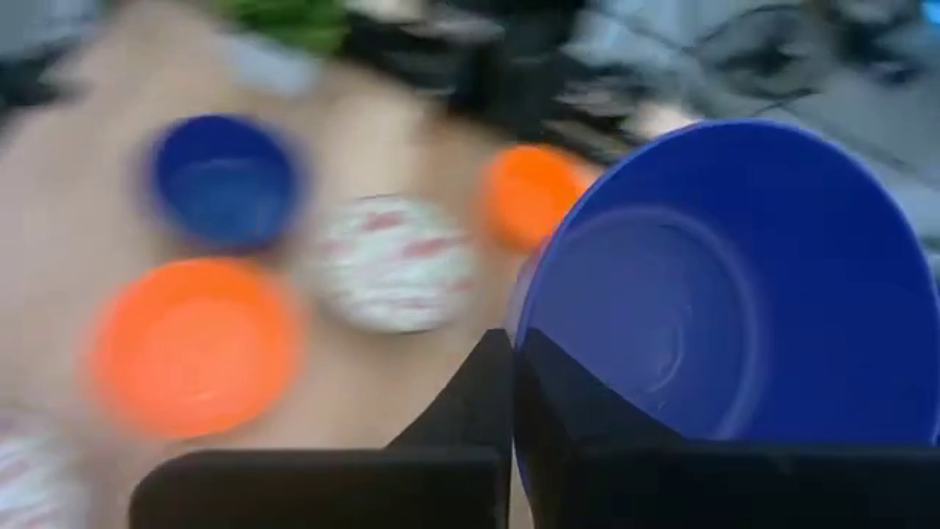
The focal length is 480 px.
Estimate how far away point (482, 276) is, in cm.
46.9
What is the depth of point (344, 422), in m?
0.36
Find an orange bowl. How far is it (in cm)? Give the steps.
Position in the image: (197, 344)
Edge pixels: (181, 262), (210, 433)
Apparent size = sqrt((210 - 181)^2 + (433 - 262)^2) = 173 px
Real size: about 12.8 cm
Distance from the camera = focal length * real size / apparent size = 480 * 12.8 / 173 = 35.5 cm
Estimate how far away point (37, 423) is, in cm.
29.5
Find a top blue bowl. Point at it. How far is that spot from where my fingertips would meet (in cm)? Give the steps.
Where the fingertips would meet: at (512, 347), depth: about 10.9 cm
Top blue bowl: at (226, 174), depth: about 40.9 cm
Forward = object depth - fingertip depth = 40.9 - 10.9 = 30.0 cm
Right of the fingertips: about -21.6 cm
Down from the fingertips: about -9.8 cm
Distance = sqrt(forward^2 + right^2 + down^2) = sqrt(30.0^2 + (-21.6)^2 + (-9.8)^2) = 38.2 cm
